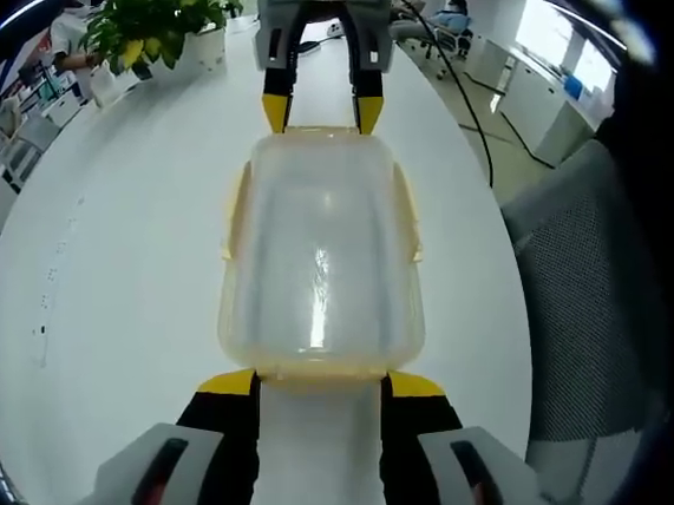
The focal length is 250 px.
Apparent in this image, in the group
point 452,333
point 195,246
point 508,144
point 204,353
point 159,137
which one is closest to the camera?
point 204,353

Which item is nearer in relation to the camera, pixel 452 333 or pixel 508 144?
pixel 452 333

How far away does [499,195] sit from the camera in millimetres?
1519

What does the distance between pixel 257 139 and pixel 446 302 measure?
0.934 ft

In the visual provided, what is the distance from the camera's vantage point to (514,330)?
0.19m

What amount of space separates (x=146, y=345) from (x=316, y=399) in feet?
0.51

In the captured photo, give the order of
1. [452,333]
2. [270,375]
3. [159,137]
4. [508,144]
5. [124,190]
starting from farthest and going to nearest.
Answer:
1. [508,144]
2. [159,137]
3. [124,190]
4. [452,333]
5. [270,375]

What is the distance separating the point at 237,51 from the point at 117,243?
0.64 m

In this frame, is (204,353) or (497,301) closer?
(204,353)

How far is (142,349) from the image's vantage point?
6.32 inches

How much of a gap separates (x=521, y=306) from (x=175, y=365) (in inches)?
13.16

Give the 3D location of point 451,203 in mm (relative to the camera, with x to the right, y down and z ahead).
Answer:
(130, -55, 258)

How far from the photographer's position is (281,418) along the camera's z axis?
152mm

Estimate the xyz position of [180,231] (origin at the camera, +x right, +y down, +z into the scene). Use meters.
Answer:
(-0.159, -0.022, 0.218)

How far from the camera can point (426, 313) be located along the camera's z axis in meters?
0.20

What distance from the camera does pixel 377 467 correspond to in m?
0.14

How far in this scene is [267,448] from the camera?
139 mm

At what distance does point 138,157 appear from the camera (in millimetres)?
273

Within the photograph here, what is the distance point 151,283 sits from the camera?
7.48 inches

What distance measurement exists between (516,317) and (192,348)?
30.3cm

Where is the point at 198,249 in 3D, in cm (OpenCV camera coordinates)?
(-13.0, -0.3, 21.0)

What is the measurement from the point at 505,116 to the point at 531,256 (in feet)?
10.50

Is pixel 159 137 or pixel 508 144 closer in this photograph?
pixel 159 137
